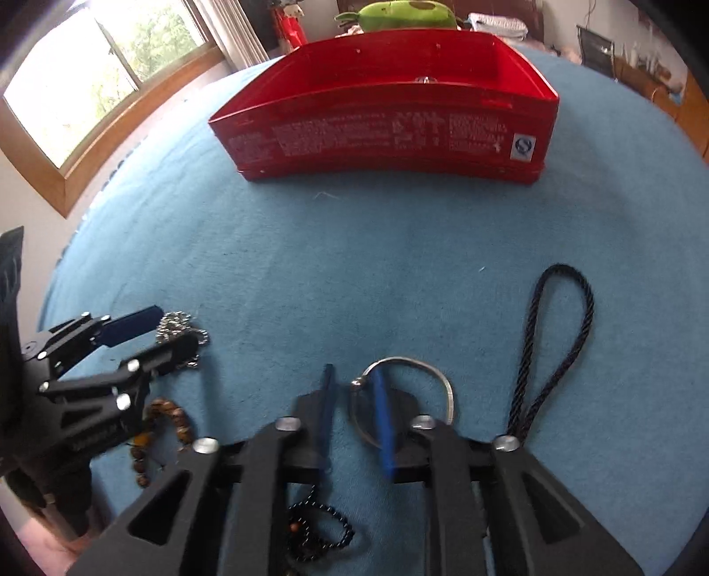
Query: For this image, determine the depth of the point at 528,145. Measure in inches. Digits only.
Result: 4.6
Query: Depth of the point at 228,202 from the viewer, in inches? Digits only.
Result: 7.9
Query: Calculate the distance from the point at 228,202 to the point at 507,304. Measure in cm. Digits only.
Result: 21.6
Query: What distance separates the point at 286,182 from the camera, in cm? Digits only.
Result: 19.2
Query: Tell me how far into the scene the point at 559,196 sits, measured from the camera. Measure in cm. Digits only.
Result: 13.6
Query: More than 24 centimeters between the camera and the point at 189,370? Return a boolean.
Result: false
